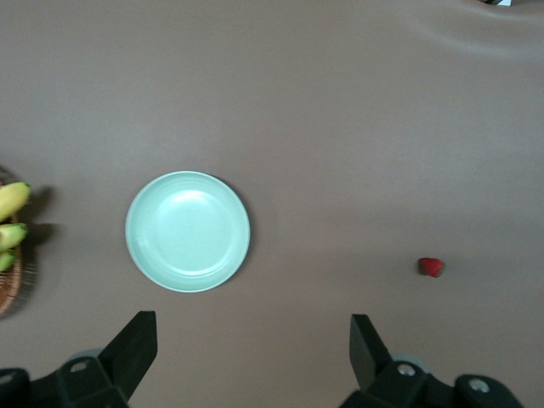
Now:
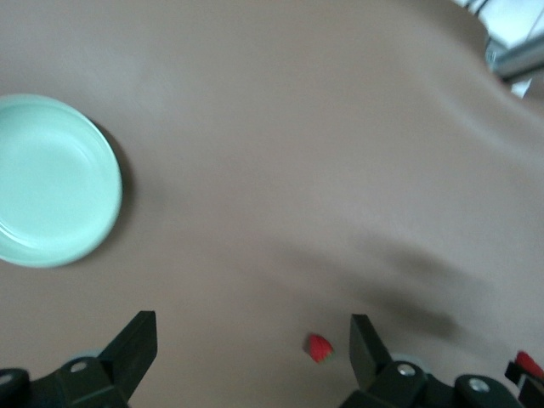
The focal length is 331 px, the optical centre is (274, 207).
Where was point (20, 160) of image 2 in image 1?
[168, 222]
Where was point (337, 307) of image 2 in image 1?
[431, 230]
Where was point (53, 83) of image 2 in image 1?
[166, 161]
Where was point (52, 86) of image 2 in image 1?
[166, 163]
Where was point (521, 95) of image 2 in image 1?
[508, 4]
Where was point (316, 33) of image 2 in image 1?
[329, 38]
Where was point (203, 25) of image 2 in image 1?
[248, 72]
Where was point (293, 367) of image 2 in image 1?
[418, 289]
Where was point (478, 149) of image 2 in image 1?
[490, 63]
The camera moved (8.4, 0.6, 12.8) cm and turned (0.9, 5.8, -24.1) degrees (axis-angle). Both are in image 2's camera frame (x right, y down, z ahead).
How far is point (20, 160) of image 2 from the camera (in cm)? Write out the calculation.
Match in image 1: (168, 222)
Lens distortion: small
Without the rotation = (168, 222) rotated by (-0.9, -5.8, 24.1) degrees = (133, 174)
Parallax in x = 133 − 20 = 113 px
Pixels from centre = 133 − 274 = -141 px
Depth = (focal length × move right − pixels from centre × move ahead) / parallax = (331 × 8.4 − (-141) × 12.8) / 113 = (2780.4 − (-1804.8)) / 113 = 4585.2 / 113 = 40.6 cm
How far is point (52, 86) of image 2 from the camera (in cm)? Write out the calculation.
Match in image 1: (166, 163)
Lens distortion: small
Without the rotation = (166, 163) rotated by (-0.9, -5.8, 24.1) degrees = (157, 118)
Parallax in x = 157 − 52 = 105 px
Pixels from centre = 157 − 274 = -117 px
Depth = (focal length × move right − pixels from centre × move ahead) / parallax = (331 × 8.4 − (-117) × 12.8) / 105 = (2780.4 − (-1497.6)) / 105 = 4278 / 105 = 40.7 cm
